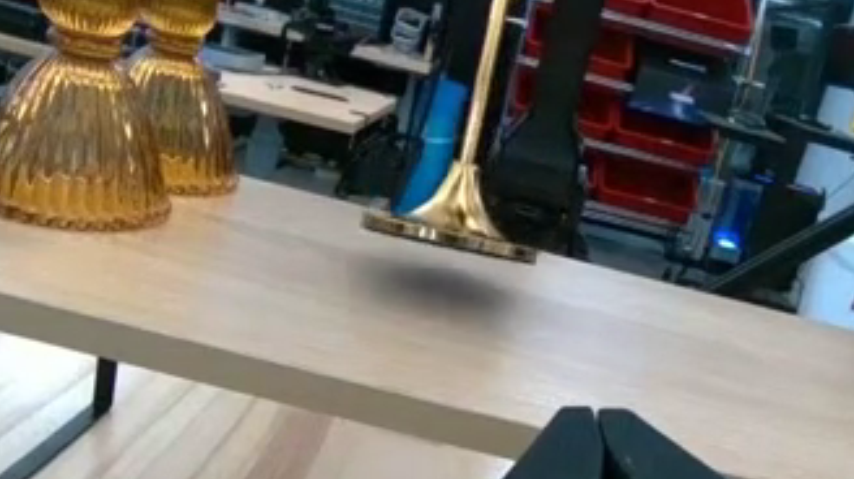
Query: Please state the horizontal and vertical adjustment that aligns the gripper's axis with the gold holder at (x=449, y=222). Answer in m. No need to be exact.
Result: 0.04 left / 0.03 down
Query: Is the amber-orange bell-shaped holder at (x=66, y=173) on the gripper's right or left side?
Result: left
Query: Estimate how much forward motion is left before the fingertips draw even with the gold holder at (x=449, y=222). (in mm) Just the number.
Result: 234
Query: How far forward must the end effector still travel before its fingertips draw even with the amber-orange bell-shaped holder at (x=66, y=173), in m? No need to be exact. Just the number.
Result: 0.19
